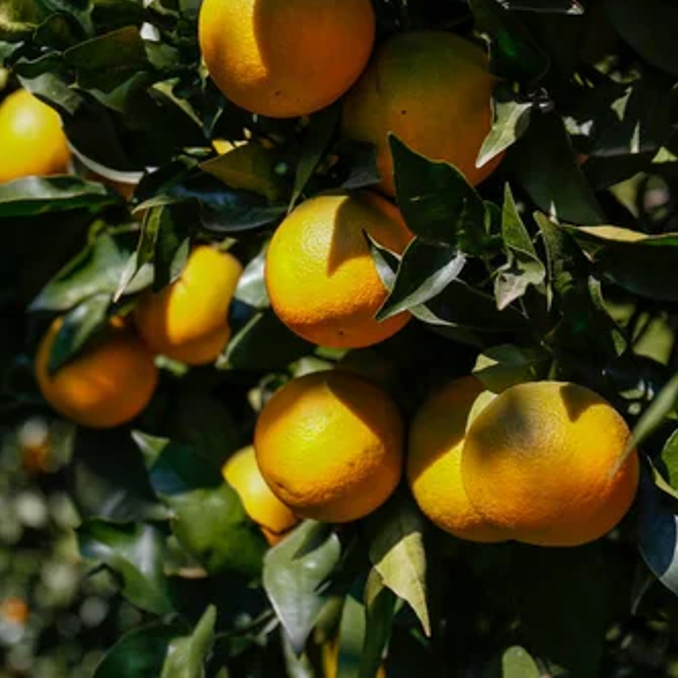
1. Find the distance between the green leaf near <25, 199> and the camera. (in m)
0.960
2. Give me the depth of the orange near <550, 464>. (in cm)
78.6
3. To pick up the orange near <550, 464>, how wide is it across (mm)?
72
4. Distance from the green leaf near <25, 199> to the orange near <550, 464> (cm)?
30.3
